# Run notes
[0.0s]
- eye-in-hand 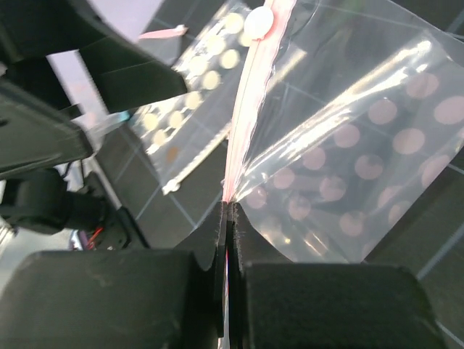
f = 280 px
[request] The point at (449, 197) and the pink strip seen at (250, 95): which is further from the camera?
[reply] The point at (449, 197) is the farther one.
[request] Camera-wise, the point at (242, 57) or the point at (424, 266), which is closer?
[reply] The nearer one is the point at (424, 266).
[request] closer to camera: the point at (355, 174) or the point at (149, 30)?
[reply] It's the point at (355, 174).
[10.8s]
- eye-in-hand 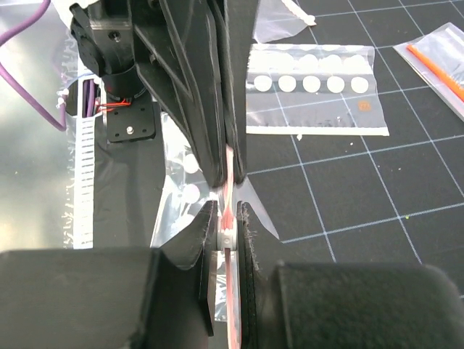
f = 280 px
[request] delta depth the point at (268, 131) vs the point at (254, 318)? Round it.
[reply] Roughly 0.37 metres farther from the camera.
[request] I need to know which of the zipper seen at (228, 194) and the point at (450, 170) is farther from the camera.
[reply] It would be the point at (450, 170).
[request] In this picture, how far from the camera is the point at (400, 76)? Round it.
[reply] Around 0.49 metres.
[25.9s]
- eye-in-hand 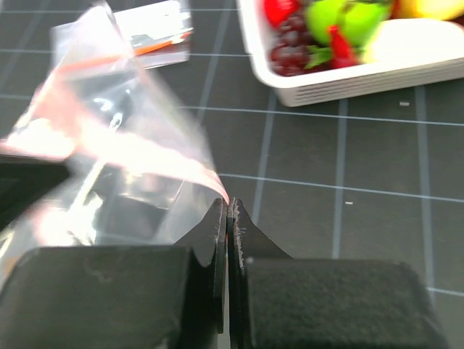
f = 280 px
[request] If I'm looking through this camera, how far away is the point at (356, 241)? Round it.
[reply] About 0.34 metres.
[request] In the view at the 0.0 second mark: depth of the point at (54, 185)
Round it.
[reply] Its depth is about 0.40 metres.
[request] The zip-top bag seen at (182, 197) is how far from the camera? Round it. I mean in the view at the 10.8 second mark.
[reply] Close to 0.39 metres.
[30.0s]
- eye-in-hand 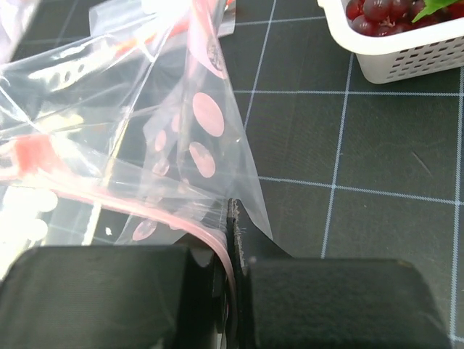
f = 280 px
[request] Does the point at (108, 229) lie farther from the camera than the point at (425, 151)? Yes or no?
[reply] yes
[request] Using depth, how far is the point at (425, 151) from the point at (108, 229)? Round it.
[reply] Somewhere around 0.36 metres.
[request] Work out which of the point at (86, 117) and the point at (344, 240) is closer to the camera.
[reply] The point at (344, 240), I think.
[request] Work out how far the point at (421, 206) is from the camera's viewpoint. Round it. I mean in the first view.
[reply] The camera is 0.24 metres from the point at (421, 206).
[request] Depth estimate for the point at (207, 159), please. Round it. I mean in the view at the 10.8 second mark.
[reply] Close to 0.12 metres.
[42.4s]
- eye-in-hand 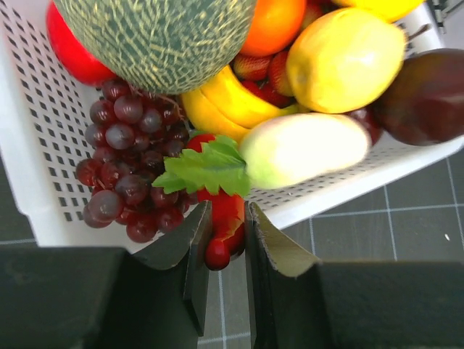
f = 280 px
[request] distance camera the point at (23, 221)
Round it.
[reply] Its depth is about 0.25 metres.
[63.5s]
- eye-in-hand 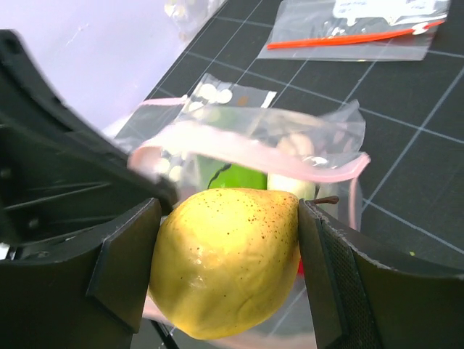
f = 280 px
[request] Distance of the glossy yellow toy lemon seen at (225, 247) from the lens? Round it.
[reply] I'd estimate 0.11 metres.
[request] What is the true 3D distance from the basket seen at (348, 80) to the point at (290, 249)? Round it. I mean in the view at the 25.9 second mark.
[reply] Around 0.22 metres.
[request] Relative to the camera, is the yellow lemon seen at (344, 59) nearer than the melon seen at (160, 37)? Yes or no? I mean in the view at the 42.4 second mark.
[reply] no
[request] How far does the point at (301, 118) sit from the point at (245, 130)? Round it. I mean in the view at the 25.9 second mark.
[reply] My estimate is 0.08 metres.
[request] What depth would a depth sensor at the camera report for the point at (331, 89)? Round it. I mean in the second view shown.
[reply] That's 0.47 metres.
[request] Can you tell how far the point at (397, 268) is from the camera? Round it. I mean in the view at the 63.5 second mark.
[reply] The camera is 0.06 metres from the point at (397, 268).
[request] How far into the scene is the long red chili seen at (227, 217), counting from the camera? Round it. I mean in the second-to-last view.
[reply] The depth is 0.13 metres.
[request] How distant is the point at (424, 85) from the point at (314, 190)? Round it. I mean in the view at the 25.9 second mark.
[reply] Best guess: 0.23 metres.
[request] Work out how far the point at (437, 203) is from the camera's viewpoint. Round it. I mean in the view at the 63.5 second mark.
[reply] The camera is 0.29 metres from the point at (437, 203).
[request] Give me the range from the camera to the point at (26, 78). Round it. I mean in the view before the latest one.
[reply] 0.18 metres or so.
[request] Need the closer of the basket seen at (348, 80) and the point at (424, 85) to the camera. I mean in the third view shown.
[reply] The basket seen at (348, 80), by the look of it.
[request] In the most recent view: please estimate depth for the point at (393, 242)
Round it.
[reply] The depth is 0.30 metres.
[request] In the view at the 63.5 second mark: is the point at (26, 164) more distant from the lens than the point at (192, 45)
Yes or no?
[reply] no
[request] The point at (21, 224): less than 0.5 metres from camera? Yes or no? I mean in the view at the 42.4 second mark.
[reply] yes
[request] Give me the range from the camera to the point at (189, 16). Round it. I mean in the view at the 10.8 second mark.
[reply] Around 0.10 metres.
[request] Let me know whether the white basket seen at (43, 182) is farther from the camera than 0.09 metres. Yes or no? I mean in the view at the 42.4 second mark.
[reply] yes
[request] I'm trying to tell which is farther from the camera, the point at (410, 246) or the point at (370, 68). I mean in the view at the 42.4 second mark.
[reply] The point at (410, 246), it's more distant.
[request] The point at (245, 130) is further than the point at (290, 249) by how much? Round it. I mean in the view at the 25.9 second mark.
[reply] Around 0.07 metres, I think.
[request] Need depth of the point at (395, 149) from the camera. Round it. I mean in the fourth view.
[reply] Maybe 0.27 metres.
